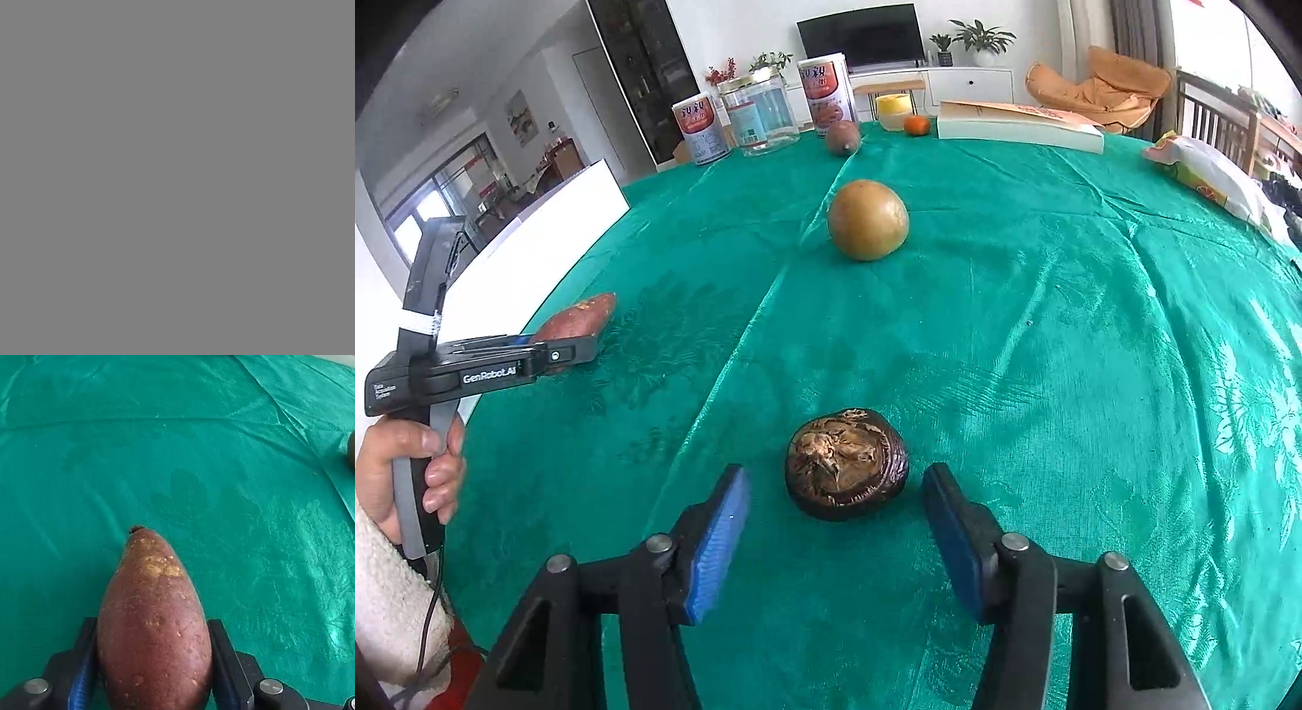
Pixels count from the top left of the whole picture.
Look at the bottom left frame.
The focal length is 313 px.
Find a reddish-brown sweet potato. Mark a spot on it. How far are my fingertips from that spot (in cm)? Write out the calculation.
Where the fingertips would meet: pixel (150, 628), depth ≈ 13.1 cm
Reddish-brown sweet potato: pixel (154, 647), depth ≈ 8.8 cm
Forward = object depth - fingertip depth = 8.8 - 13.1 = -4.3 cm
Right of the fingertips ≈ 0.1 cm
Down from the fingertips ≈ -0.5 cm
Distance = √(forward² + right² + down²) = √((-4.3)² + 0.1² + (-0.5)²) = 4.3 cm
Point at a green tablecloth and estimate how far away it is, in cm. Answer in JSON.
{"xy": [54, 475], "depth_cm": 17.7}
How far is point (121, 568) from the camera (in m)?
0.12
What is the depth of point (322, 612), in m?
0.14
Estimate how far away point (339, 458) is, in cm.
21.6
